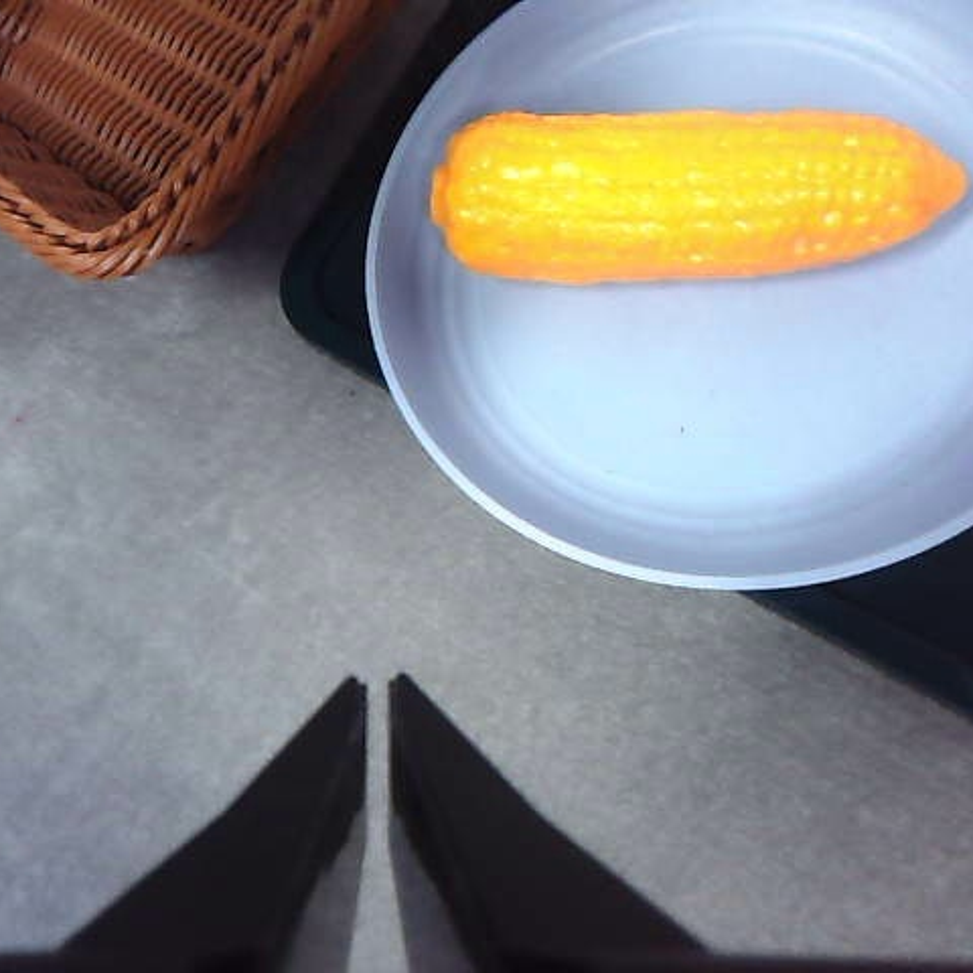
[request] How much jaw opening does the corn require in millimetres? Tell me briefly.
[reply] It's about 45 millimetres across.
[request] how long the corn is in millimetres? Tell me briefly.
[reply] Looks like 145 millimetres.
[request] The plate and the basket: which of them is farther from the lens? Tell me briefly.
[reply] The farther one is the basket.
